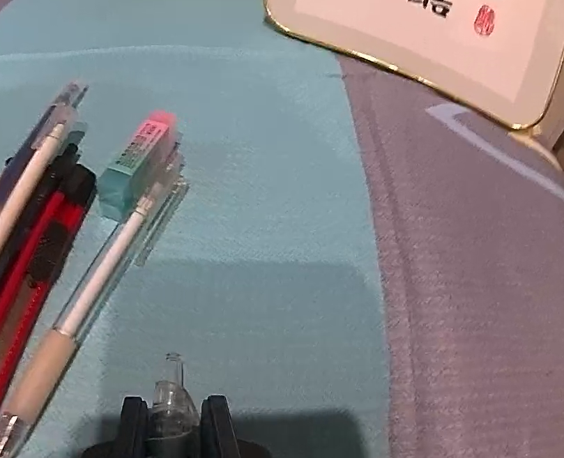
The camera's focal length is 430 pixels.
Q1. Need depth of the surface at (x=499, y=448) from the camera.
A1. 130 mm.

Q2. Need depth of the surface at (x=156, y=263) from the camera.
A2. 148 mm.

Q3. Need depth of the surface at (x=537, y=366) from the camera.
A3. 154 mm.

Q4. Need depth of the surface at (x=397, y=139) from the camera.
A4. 216 mm.

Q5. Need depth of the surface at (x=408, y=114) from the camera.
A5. 232 mm.

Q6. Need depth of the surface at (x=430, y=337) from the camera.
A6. 151 mm.

